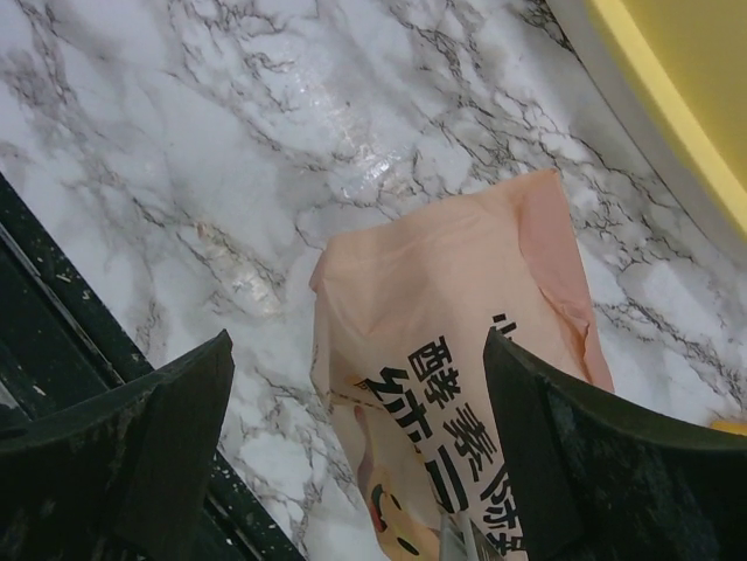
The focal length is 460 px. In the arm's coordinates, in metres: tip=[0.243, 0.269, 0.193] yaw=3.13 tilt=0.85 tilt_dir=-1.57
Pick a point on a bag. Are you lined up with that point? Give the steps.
Bag: pixel (413, 291)
Where the gripper would land if lowered vertically: (358, 342)
Error right in the image ≈ 0.019 m
Error up in the image ≈ 0.016 m
Image right, in the arm's axes = (cos(yaw), sin(yaw)) = (cos(3.13), sin(3.13)) = (-1.000, 0.012)
Image up, in the arm's axes = (-sin(yaw), cos(yaw)) = (-0.012, -1.000)
Move = error right · image right + error up · image up = 0.019 · (-1.000, 0.012) + 0.016 · (-0.012, -1.000) = (-0.019, -0.016) m
Goal = tip + move = (0.243, 0.269) + (-0.019, -0.016) = (0.224, 0.253) m
Length of the move = √((-0.019)² + (-0.016)²) = 0.025 m
Lined up (within 0.02 m)? 0.025 ≥ 0.02, so no
